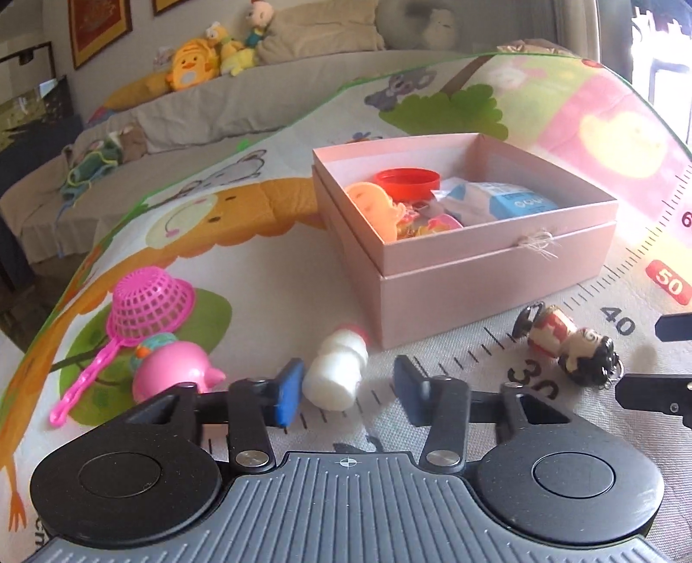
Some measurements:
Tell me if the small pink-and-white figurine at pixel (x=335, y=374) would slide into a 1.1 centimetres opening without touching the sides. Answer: No.
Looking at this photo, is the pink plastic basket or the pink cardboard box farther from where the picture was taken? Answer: The pink plastic basket is farther.
